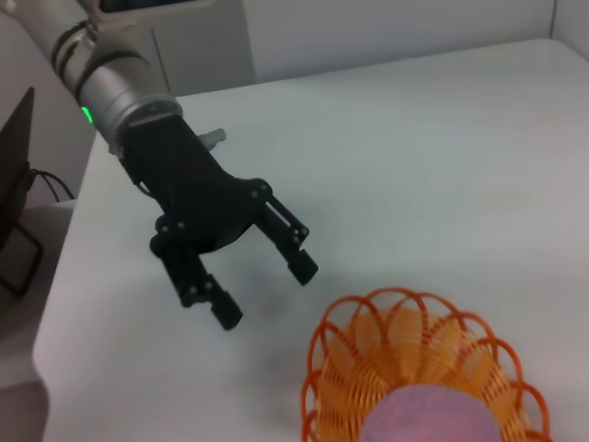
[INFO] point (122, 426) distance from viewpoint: 36 cm
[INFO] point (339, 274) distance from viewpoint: 44 cm
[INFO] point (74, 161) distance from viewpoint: 119 cm
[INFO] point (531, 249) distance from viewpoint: 44 cm
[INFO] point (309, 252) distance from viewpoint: 47 cm
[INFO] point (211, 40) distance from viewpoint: 104 cm
